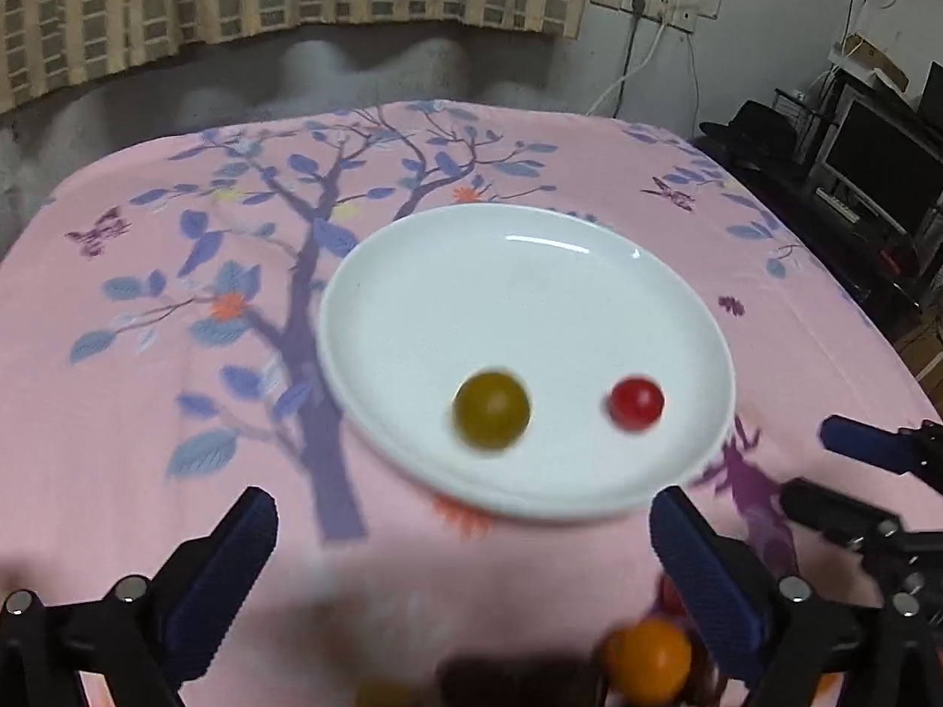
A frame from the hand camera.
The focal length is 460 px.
[INFO] the yellow-green fruit at (492,410)–the small red fruit at (635,402) distance (cm): 8.3
[INFO] the yellow-green fruit at (492,410) grip opening (cm): 3.8
[INFO] camera range to the white plate at (544,292) (cm): 32.4
